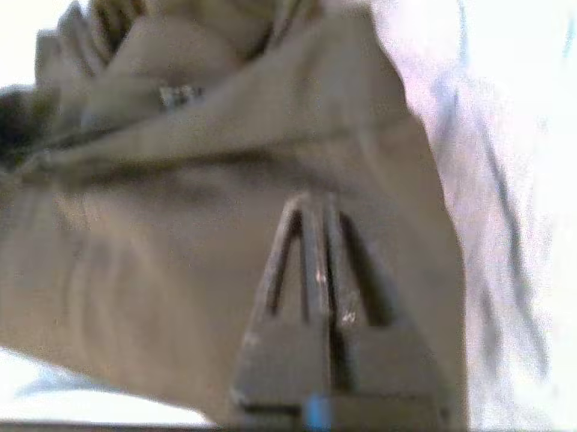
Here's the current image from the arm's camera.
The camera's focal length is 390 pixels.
Estimate the real-world distance between the spot at pixel (399, 48) and the spot at pixel (531, 312). (in inches) Digits only.
7.9
Estimate the real-world distance between the spot at pixel (537, 242) and the spot at pixel (505, 362). (in inches) Digits only.
3.2
Estimate the real-world distance between the spot at pixel (526, 228) and the spot at pixel (571, 174). (in inches) Digits only.
1.6
is the spot at pixel (537, 242) closer than 20 in to the camera
(Y/N)
Y.
